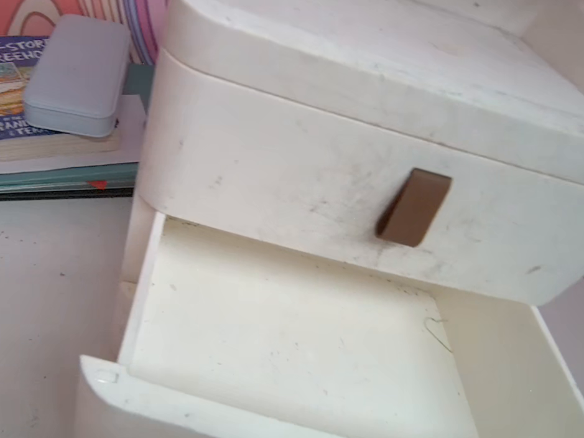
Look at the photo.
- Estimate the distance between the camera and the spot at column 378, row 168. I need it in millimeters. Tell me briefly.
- 210 mm.
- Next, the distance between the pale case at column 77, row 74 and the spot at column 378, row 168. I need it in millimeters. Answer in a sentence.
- It's about 343 mm.
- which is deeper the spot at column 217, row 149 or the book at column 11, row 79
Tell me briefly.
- The book at column 11, row 79, by depth.
